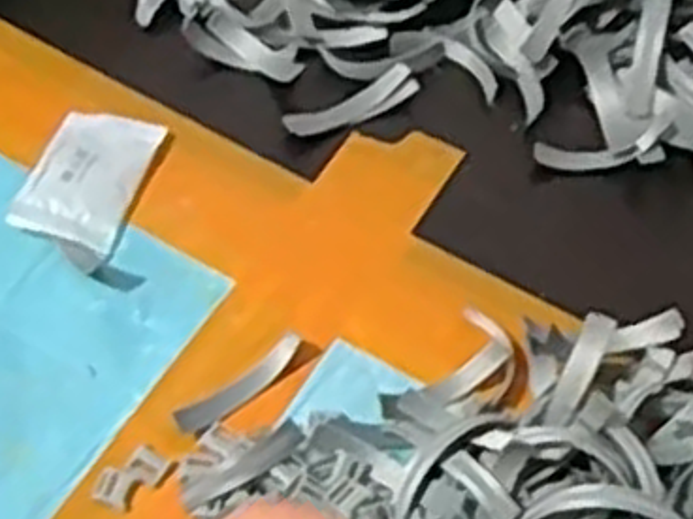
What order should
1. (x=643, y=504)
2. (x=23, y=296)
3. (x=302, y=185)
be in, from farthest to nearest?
(x=302, y=185) → (x=23, y=296) → (x=643, y=504)

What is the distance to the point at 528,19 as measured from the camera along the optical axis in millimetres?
530

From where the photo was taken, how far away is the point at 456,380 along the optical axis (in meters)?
0.431

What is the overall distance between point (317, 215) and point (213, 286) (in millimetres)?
52

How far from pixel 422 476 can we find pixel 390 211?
0.402 feet

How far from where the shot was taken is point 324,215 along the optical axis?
0.481 meters

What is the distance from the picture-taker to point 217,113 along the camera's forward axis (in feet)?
1.682

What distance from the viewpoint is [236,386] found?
427 mm

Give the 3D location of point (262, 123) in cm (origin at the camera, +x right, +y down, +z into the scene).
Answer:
(-3.3, -5.3, 50.9)

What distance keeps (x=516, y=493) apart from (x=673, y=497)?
47 millimetres

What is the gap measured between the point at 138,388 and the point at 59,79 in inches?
6.05

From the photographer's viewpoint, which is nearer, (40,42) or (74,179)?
(74,179)

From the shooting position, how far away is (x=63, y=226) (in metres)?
0.457

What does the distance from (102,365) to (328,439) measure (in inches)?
3.34

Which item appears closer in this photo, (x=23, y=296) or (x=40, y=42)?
(x=23, y=296)

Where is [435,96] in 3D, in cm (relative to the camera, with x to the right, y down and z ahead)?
(3.5, -6.3, 51.8)

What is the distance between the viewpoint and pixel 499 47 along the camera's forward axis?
1.728 ft

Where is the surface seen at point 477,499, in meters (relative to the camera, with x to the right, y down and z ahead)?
(0.041, 0.075, 0.396)

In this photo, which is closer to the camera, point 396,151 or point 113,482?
point 113,482

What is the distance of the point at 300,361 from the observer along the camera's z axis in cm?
43.5

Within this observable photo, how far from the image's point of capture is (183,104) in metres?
0.516

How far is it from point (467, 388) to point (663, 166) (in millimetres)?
133

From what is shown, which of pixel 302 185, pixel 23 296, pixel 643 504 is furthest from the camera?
pixel 302 185
